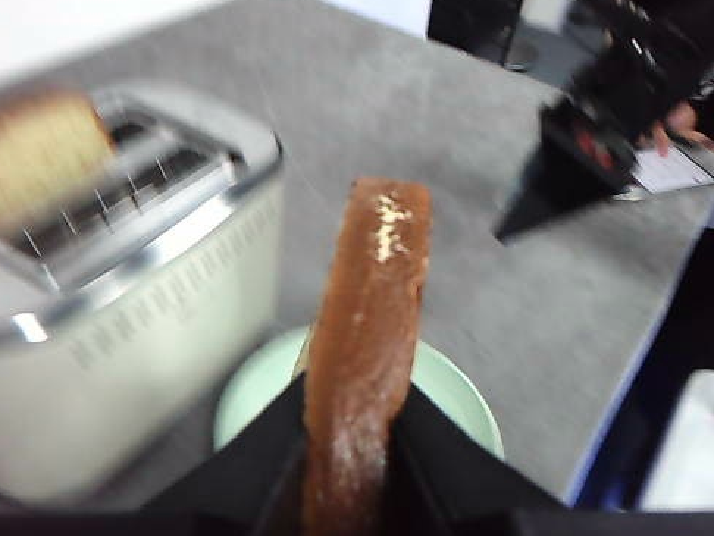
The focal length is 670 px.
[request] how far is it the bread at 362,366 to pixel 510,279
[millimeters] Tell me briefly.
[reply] 575 mm
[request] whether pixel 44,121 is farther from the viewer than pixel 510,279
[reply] No
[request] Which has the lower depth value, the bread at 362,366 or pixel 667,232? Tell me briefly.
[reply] I'd say the bread at 362,366.
